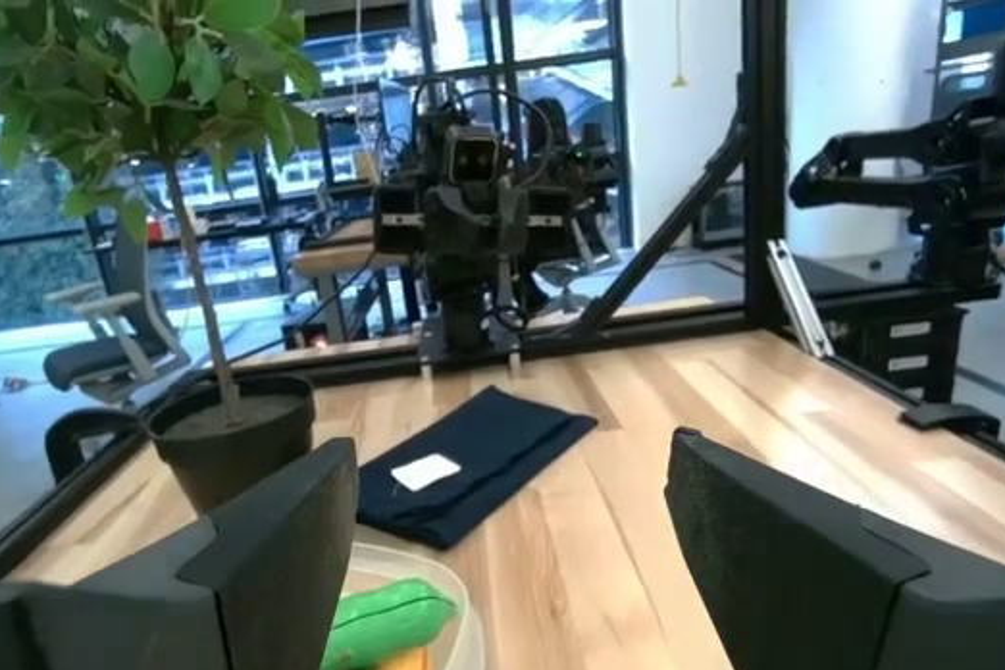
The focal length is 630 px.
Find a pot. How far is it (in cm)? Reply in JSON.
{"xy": [222, 455], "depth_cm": 41.7}
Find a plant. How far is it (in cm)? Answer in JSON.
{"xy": [124, 79], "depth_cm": 35.3}
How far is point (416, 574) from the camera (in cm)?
34.1
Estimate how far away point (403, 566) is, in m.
0.350
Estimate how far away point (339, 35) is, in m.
4.319
